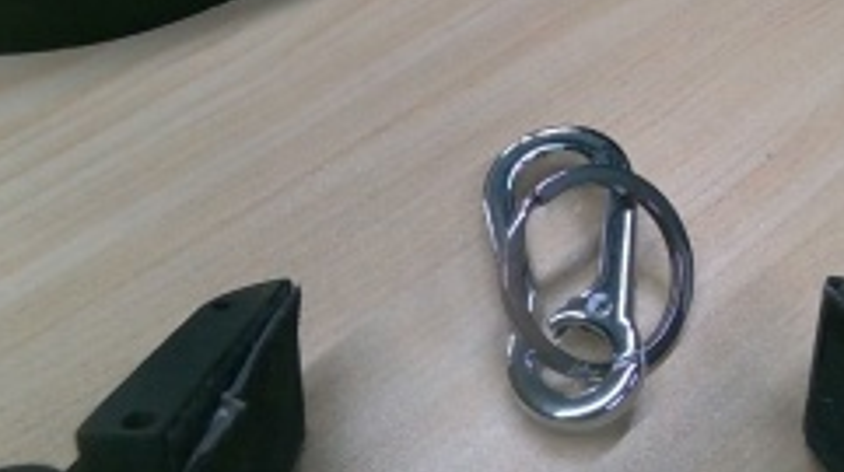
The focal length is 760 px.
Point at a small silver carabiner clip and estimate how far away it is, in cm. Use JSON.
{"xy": [579, 410], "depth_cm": 10.5}
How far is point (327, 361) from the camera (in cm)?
11.3
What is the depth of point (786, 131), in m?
0.14
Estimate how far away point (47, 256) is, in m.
0.12
